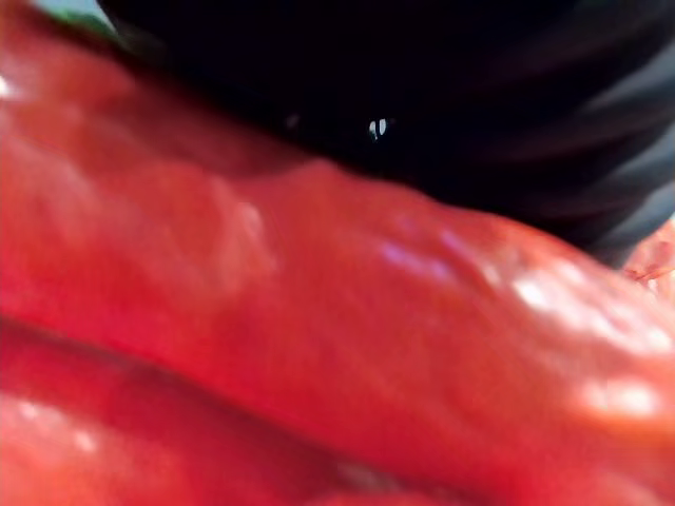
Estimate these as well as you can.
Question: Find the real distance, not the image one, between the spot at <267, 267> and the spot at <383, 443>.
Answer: Straight line: 4.4 cm.

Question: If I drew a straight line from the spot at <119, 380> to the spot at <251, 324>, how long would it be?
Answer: About 2.2 cm.

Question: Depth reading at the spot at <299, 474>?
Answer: 4.4 cm.

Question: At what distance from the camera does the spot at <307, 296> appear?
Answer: That's 7.4 cm.

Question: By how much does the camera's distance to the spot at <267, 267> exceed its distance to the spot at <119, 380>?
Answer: 2.6 cm more distance.

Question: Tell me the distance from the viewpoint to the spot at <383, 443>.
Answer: Somewhere near 4.6 cm.

